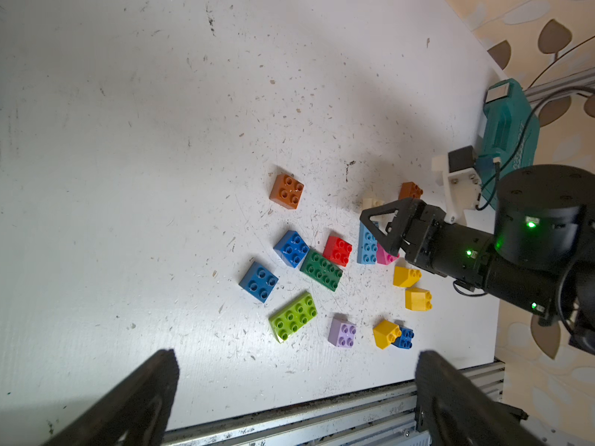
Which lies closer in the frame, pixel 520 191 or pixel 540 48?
pixel 520 191

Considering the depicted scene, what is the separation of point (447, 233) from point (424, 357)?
228 millimetres

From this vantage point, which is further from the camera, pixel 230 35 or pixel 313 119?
pixel 313 119

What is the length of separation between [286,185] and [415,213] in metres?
0.156

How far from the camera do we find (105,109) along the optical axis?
223 mm

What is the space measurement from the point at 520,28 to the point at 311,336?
0.769 metres

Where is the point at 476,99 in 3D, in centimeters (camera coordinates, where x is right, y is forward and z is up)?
(41.1, 57.2, 26.5)

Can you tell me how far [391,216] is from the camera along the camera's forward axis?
339mm

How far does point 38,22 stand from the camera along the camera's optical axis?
200 mm

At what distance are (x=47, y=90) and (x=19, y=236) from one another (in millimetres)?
114

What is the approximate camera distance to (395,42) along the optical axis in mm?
423

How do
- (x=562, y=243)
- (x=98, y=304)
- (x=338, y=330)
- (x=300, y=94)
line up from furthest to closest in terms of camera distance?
(x=338, y=330) → (x=300, y=94) → (x=98, y=304) → (x=562, y=243)

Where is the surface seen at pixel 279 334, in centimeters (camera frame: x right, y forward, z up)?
(-2.3, 30.9, -13.0)

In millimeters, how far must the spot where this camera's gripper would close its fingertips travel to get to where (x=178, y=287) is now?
203

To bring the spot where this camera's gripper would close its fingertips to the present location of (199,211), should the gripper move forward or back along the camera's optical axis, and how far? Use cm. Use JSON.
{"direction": "forward", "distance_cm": 17.0}

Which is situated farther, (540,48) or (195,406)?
(540,48)

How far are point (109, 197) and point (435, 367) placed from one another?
0.269 m

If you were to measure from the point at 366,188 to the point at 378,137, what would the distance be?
0.084 meters

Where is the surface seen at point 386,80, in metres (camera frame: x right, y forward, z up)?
(0.147, 0.413, 0.222)

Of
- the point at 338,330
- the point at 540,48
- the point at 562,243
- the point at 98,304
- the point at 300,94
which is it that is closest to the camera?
the point at 562,243

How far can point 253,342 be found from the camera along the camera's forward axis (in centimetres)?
30.1

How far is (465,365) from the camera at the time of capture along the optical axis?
0.568 metres

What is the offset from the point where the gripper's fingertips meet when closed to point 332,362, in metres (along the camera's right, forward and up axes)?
(0.051, 0.271, -0.142)

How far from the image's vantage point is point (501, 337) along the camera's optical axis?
0.702 meters

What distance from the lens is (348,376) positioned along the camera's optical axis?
383mm

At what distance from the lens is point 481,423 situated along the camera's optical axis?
6.3 centimetres

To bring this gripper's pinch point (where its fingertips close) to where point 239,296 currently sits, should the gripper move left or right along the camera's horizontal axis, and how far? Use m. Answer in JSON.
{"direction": "left", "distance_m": 0.068}
